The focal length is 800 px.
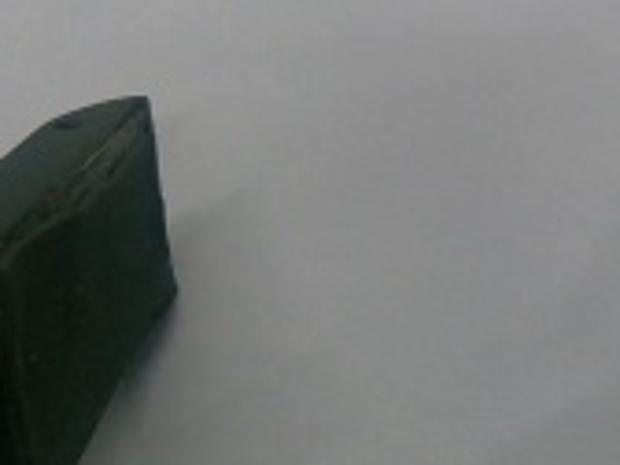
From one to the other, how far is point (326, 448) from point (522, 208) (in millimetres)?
41

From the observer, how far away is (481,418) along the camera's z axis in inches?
3.78

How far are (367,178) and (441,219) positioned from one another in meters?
0.012

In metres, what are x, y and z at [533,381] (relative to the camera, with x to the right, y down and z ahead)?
(0.028, 0.018, 0.097)

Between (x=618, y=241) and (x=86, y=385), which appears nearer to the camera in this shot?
(x=86, y=385)

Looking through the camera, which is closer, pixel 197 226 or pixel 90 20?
pixel 197 226

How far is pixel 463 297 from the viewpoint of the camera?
0.340ft

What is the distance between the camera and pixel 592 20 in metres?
0.124

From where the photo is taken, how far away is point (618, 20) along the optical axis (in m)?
0.123

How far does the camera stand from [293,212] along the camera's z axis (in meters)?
0.112

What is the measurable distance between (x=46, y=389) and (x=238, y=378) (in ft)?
0.110

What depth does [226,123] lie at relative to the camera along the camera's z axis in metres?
0.121

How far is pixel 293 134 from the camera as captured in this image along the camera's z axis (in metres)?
0.119

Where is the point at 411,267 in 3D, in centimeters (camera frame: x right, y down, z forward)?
(1.4, 0.5, 10.6)

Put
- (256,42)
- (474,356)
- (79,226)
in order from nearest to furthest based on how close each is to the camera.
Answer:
(79,226), (474,356), (256,42)

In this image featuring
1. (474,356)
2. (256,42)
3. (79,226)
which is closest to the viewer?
(79,226)

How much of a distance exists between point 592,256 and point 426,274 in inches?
0.89

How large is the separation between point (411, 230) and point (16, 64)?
0.068m

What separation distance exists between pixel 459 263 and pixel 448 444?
24 millimetres

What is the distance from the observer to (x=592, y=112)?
11.5cm

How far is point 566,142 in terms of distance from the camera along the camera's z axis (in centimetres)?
11.3

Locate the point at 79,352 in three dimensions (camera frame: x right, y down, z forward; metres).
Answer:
(-0.020, 0.011, 0.077)

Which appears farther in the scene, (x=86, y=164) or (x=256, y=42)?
(x=256, y=42)
